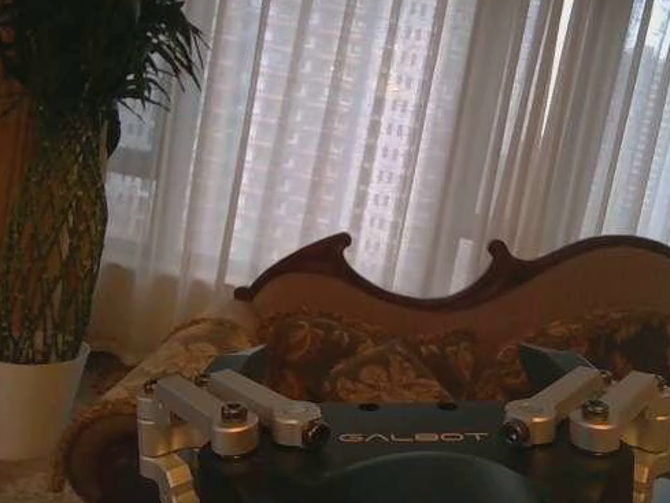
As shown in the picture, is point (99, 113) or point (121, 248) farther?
point (121, 248)

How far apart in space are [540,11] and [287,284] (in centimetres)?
170.1

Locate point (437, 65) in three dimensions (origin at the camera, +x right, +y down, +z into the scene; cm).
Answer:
(46.9, -85.2, 240.8)

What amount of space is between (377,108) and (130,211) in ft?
4.109

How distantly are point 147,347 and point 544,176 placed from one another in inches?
80.95

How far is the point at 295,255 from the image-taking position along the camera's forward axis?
1.956m

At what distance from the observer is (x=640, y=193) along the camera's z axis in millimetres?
2468

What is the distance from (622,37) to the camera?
238.3 cm

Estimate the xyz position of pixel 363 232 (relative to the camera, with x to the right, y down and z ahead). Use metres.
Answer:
(0.136, -0.092, 2.522)

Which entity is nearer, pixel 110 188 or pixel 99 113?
pixel 99 113

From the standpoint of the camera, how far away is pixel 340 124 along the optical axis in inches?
96.92

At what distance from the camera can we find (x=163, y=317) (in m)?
2.643

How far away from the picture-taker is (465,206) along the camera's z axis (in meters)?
2.491

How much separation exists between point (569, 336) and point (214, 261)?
1.600 m

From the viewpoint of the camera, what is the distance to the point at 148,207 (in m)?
2.580

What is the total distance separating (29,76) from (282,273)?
1006 mm

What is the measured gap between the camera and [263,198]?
2526mm

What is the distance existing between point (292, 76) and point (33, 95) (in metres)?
1.095

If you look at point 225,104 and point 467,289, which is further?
point 225,104

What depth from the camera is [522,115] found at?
2.432 m

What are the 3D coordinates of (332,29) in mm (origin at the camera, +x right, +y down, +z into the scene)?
(-12, -1005, 2404)
